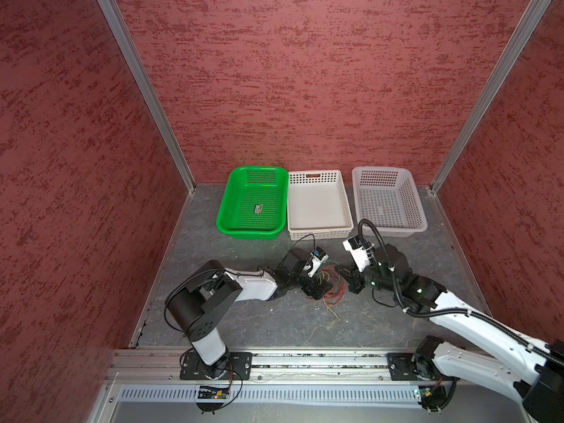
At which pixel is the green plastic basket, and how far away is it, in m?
(253, 205), 1.164 m
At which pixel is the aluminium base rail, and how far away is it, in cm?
(269, 367), 76.3 cm
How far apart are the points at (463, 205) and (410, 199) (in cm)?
21.7
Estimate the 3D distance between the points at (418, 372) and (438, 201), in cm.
81.5
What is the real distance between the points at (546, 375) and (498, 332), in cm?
7.8
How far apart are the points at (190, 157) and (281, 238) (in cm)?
57.0
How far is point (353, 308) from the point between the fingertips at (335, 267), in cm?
20.7
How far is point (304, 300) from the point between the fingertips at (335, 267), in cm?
20.8
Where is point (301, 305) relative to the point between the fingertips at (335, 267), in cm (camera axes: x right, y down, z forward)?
-10.2, 15.3, 10.7
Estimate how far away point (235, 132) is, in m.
1.05
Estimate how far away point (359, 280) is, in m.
0.68
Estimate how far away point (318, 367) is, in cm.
76.3
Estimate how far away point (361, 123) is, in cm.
101.9
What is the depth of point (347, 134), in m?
1.06
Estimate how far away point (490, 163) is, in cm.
92.9
